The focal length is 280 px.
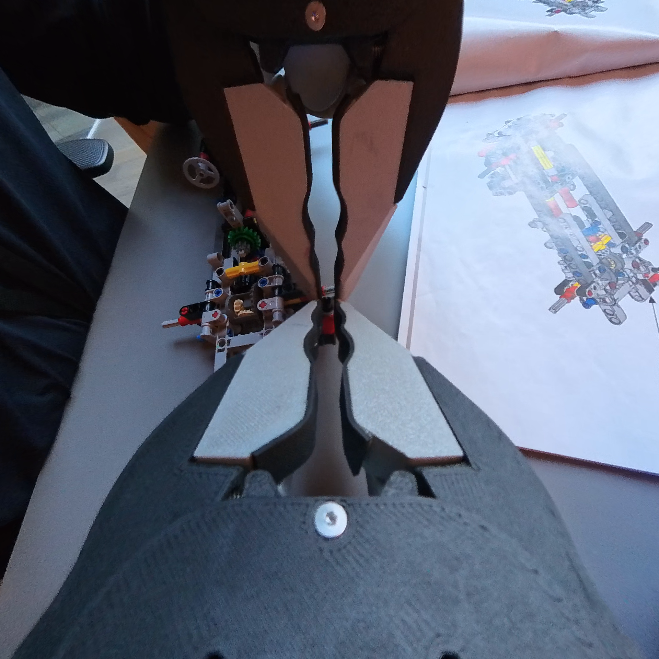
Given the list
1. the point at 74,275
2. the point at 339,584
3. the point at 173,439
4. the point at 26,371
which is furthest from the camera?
the point at 74,275

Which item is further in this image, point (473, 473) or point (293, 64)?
point (293, 64)

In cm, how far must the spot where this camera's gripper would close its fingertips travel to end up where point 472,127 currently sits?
18.1

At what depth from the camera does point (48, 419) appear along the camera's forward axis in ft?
0.640

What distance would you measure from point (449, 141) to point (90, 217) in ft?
1.005

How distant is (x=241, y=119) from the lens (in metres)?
0.098

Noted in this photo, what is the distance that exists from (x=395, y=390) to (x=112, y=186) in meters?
2.202

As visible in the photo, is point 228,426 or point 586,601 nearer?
point 586,601

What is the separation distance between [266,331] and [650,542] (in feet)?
0.626

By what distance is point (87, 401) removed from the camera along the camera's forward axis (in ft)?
0.673

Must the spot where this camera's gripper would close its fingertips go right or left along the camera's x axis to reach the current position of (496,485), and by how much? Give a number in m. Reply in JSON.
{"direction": "right", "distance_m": 0.036}

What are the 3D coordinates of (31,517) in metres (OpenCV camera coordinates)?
(-0.194, 0.123, 0.180)

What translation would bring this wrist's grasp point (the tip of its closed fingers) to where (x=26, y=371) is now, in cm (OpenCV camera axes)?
(-20.2, 4.2, 3.2)

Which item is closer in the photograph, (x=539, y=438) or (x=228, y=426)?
(x=228, y=426)

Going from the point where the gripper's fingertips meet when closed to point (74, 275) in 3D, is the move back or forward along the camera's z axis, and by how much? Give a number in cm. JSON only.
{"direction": "forward", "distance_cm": 6.7}

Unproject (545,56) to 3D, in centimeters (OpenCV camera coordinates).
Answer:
(15.0, -19.0, 19.2)

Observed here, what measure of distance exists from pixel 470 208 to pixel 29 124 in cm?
32.8

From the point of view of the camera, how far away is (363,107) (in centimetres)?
9.7

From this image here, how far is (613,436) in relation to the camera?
120 millimetres

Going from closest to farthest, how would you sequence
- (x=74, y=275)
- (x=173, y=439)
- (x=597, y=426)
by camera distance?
1. (x=173, y=439)
2. (x=597, y=426)
3. (x=74, y=275)

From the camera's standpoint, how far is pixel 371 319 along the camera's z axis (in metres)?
0.172

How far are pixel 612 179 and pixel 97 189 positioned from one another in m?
0.407

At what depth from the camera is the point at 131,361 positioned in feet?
0.684

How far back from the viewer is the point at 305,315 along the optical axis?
0.387 feet

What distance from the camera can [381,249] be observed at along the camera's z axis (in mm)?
190

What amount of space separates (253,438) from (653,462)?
160 mm

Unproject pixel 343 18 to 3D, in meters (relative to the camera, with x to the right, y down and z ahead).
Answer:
(0.004, -0.091, 0.081)
